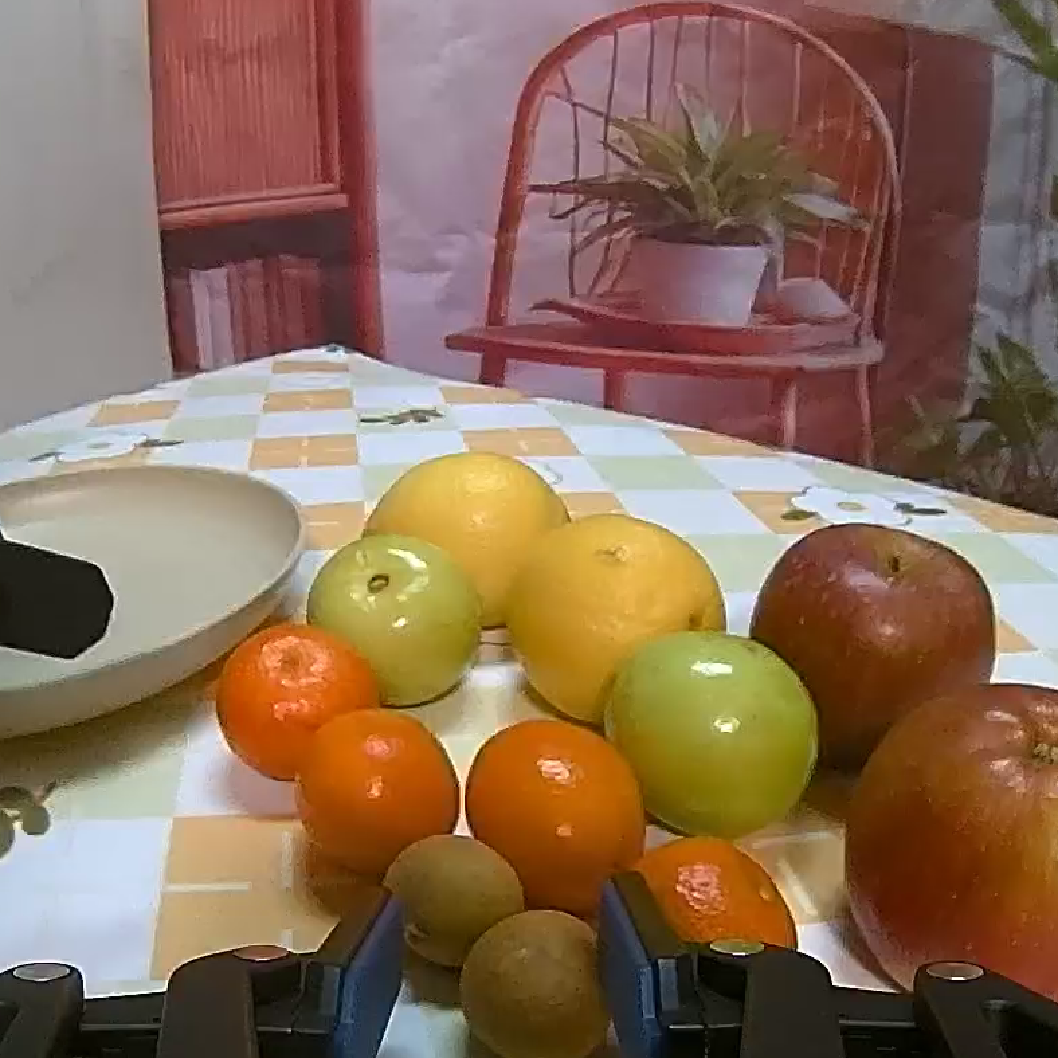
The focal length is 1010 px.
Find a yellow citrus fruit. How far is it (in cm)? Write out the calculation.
Location: (598, 586)
Edges: (521, 665), (686, 543)
Size in the image = sqrt((686 - 521)^2 + (665 - 543)^2) = 205 px
Actual size ≈ 5.4 cm
Distance from the camera = focal length * actual size / size in the image = 1010 * 5.4 / 205 = 26.6 cm
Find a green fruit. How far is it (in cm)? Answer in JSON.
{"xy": [531, 986], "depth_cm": 16.2}
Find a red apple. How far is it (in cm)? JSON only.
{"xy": [992, 827], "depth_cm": 15.5}
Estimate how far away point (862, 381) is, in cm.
100.1
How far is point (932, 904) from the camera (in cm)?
16.2
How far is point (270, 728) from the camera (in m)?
0.235
